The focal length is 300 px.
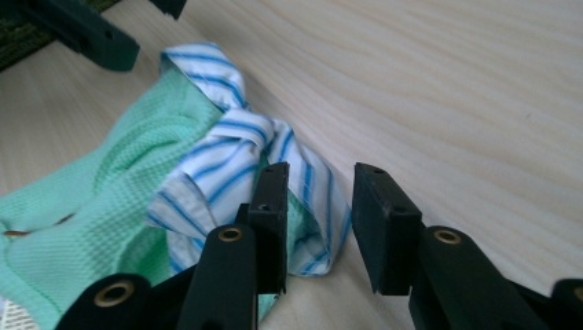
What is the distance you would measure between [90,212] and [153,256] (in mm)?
30

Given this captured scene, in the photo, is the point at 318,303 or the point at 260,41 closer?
the point at 318,303

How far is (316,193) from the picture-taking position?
104 millimetres

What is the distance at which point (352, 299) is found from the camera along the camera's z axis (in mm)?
124

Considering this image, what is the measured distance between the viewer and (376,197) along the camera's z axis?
0.079 m

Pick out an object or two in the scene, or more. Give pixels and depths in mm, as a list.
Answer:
- striped fabric (227,161): 113 mm

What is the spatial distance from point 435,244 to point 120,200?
0.109 metres

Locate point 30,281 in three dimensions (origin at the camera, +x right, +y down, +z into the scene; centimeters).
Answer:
(-12.1, 5.4, 13.9)

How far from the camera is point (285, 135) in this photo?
0.435ft

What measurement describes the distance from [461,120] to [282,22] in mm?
144

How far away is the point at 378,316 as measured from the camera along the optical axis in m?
0.119

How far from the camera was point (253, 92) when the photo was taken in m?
0.192

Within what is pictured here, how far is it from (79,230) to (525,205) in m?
0.188

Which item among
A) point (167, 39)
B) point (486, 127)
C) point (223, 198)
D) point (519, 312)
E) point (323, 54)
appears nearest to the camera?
point (519, 312)

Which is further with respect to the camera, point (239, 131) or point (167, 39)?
point (167, 39)

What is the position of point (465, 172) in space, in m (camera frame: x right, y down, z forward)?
(0.082, 0.004, 0.141)

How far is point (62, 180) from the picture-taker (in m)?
0.184

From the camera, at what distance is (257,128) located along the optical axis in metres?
0.125
